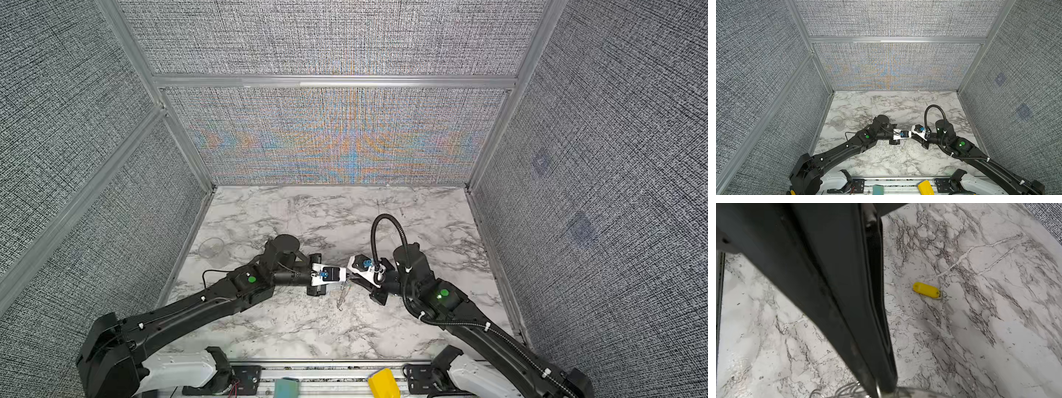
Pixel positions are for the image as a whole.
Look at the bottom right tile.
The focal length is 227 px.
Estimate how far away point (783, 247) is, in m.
0.070
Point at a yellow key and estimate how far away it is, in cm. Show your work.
Pixel: (926, 291)
Endpoints: (912, 285), (940, 294)
Apparent size = sqrt((940 - 912)^2 + (294 - 285)^2) = 29 px
Real size ≈ 5.1 cm
Depth = focal length * real size / apparent size = 227 * 5.1 / 29 = 39.9 cm
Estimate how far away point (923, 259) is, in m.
0.443
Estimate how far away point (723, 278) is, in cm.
35.9
